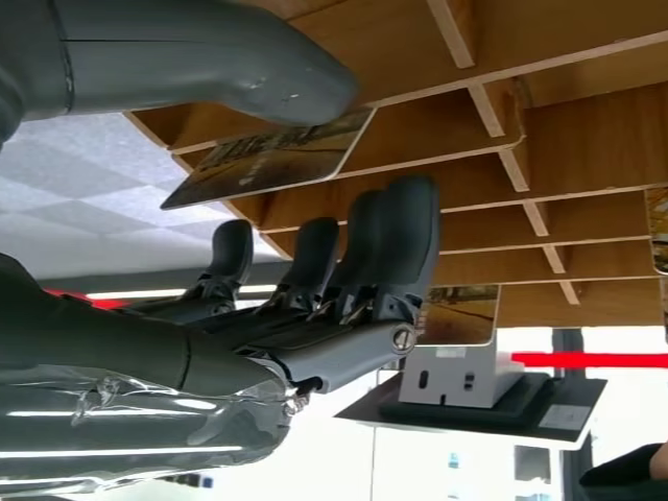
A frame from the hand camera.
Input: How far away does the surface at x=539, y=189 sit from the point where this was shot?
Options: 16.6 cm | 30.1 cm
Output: 16.6 cm
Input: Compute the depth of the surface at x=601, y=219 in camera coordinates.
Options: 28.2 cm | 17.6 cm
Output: 17.6 cm
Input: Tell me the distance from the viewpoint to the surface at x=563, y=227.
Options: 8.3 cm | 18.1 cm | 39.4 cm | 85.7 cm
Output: 18.1 cm
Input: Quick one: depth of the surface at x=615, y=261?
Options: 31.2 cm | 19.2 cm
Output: 19.2 cm
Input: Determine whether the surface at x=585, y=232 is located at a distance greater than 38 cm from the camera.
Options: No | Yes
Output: No
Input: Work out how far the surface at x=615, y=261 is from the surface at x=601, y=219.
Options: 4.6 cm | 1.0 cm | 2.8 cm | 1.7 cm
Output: 2.8 cm
